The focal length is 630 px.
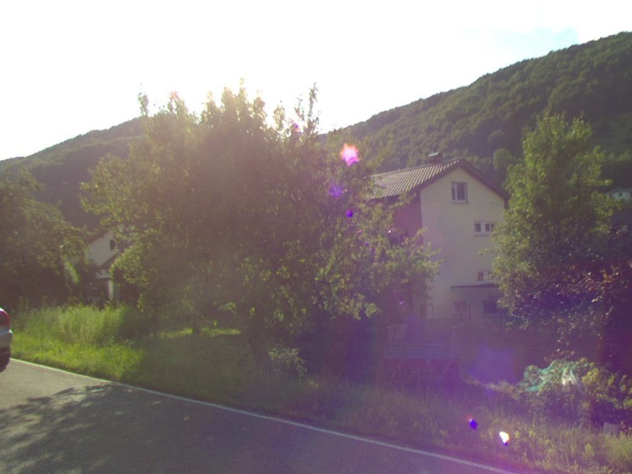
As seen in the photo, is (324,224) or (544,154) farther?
(544,154)

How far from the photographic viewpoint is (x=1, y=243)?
28.0m

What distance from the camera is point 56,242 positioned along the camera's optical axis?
31213mm

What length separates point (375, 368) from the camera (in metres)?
19.4

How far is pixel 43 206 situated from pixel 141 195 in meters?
22.8

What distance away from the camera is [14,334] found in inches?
362

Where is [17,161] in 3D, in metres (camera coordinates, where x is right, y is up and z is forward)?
(-13.13, 3.19, 29.64)

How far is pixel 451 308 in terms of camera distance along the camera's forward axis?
106 ft

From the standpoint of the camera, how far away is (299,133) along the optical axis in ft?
37.5

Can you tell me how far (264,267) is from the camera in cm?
1186

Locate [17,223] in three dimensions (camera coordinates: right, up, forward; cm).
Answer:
(-1343, 53, 3019)

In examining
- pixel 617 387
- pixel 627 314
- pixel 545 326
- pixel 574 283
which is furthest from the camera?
pixel 545 326

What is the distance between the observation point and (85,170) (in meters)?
13.2

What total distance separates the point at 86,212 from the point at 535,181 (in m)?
13.4

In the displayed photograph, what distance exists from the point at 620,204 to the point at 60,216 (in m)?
24.8

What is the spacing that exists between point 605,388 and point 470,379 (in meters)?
5.03

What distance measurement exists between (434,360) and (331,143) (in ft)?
19.2

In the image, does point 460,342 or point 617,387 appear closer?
point 617,387

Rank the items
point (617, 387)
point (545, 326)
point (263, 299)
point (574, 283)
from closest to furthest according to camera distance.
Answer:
point (263, 299) < point (617, 387) < point (574, 283) < point (545, 326)

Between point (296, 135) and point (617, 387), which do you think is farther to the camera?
point (617, 387)

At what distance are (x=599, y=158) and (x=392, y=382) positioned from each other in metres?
9.60

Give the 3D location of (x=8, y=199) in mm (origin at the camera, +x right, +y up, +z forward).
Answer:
(-13885, 1599, 30395)

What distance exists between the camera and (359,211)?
1342cm
